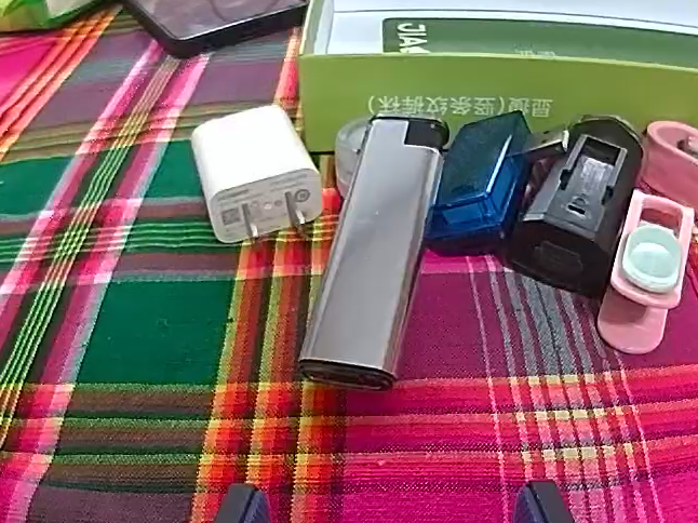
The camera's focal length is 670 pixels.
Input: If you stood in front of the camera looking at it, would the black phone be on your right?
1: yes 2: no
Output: 1: yes
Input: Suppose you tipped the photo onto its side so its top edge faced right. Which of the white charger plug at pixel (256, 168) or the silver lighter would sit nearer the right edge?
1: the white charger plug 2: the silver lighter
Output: 1: the white charger plug
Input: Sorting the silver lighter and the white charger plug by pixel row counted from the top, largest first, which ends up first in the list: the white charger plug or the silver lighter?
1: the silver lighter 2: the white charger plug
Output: 1: the silver lighter
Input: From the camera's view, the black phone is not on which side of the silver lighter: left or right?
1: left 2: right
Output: 2: right
